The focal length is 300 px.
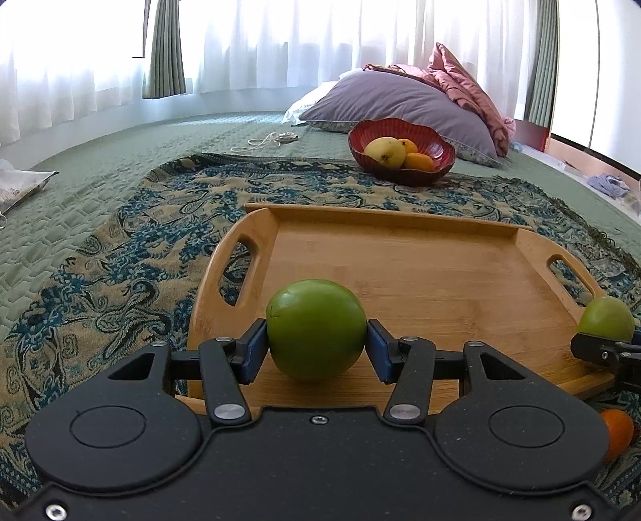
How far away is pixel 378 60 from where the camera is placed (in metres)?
1.321

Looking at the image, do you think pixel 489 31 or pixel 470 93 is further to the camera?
pixel 489 31

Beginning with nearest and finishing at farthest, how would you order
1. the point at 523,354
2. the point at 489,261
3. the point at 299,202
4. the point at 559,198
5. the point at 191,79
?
1. the point at 523,354
2. the point at 489,261
3. the point at 299,202
4. the point at 559,198
5. the point at 191,79

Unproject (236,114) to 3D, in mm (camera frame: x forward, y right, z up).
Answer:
(1453, -443, 749)

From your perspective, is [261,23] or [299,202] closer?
[299,202]

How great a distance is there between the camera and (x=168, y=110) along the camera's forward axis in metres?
1.466

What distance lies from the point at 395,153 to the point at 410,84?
1.980 feet

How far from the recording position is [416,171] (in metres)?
0.482

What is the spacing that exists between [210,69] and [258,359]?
1.751 m

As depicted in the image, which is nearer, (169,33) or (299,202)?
(299,202)

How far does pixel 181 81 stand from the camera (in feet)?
4.303

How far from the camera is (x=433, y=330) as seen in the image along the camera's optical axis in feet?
0.670

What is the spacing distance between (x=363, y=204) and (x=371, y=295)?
0.195m

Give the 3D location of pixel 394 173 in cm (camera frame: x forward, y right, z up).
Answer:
(49.2, 13.0, 13.7)

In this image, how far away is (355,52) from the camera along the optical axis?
1.304 metres

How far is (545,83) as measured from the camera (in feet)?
3.802

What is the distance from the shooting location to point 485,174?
0.655 metres

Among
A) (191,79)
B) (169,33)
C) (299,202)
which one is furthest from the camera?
(191,79)

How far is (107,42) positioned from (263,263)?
146.4 centimetres

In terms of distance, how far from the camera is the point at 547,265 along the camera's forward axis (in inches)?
10.50

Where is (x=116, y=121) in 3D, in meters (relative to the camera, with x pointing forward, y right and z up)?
(1.130, -1.006, 0.652)

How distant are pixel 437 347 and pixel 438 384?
3.4 centimetres

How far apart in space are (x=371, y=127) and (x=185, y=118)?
1325mm
